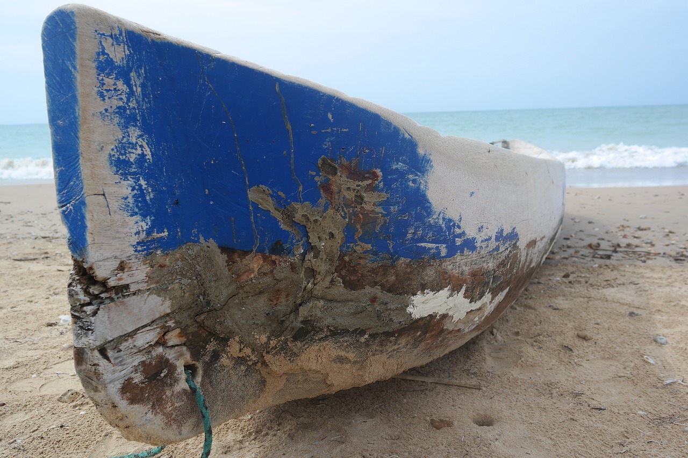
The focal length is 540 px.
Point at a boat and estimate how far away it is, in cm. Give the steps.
Pixel: (265, 227)
Opposite edges: (58, 190), (533, 273)
Apparent size = sqrt((533 - 58)^2 + (273 - 190)^2) = 482 px
Real size: about 130.0 cm
Depth = focal length * real size / apparent size = 540 * 130.0 / 482 = 145.6 cm
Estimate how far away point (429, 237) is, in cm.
165.9
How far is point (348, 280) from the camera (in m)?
1.59
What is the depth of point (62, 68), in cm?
123.2
